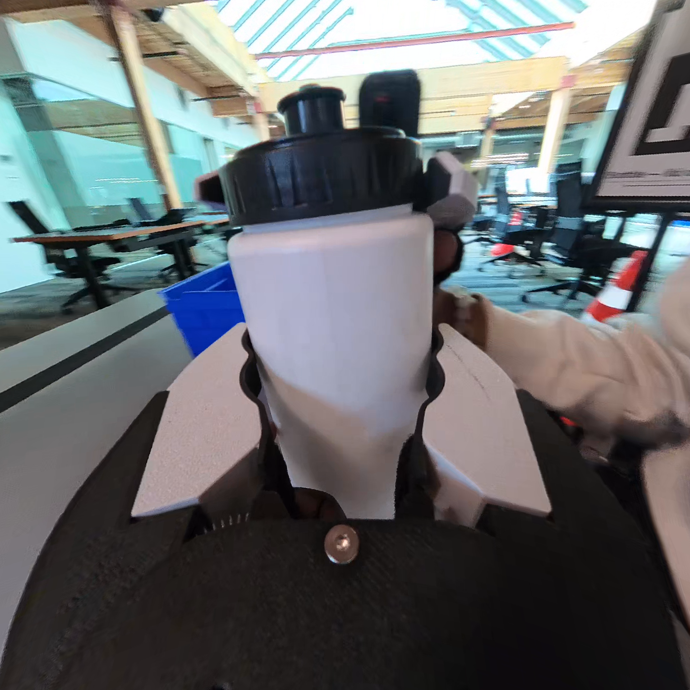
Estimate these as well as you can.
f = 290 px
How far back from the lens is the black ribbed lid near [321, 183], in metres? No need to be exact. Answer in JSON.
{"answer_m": 0.07}

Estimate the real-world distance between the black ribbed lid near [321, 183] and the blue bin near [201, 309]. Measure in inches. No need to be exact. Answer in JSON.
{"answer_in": 14}

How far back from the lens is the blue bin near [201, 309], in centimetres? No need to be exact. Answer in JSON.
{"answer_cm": 37}

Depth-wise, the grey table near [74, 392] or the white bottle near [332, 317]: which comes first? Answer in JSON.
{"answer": "white bottle"}

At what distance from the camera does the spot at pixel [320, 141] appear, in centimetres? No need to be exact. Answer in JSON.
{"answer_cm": 7}

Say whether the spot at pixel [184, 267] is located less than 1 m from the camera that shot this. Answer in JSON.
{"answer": false}

